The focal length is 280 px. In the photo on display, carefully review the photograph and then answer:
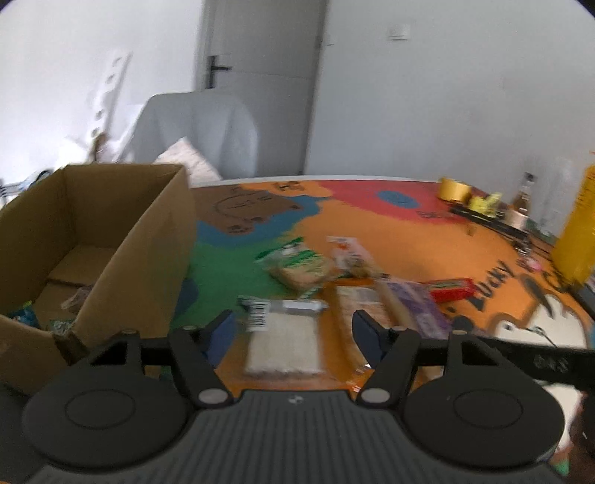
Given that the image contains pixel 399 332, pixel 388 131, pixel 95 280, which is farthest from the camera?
pixel 388 131

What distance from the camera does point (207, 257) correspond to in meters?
0.286

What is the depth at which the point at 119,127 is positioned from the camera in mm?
1361

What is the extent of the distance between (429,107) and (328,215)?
0.963 metres

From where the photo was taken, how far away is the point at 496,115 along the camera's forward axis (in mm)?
705

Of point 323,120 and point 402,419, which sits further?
point 323,120

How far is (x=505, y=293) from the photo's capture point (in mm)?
288

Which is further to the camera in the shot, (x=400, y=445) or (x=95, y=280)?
(x=95, y=280)

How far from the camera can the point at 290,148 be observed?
200.5cm

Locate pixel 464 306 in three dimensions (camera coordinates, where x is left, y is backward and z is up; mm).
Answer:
(-188, -260, -64)

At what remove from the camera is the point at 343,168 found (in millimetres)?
1647

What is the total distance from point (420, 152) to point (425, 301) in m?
1.085

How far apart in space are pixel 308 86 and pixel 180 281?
6.512 feet

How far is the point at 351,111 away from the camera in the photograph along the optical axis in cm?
148.2

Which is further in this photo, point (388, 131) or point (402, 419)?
point (388, 131)

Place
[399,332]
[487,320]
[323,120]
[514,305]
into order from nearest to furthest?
[399,332] → [487,320] → [514,305] → [323,120]

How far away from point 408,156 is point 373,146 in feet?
0.893

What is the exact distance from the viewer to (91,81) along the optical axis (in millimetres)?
1118

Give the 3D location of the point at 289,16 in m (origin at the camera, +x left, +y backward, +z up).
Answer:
(0.038, -1.413, 1.603)

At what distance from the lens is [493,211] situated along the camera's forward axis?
497 mm

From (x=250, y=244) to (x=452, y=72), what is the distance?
1.107m

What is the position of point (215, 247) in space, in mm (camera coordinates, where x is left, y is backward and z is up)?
(88, -303, 2)
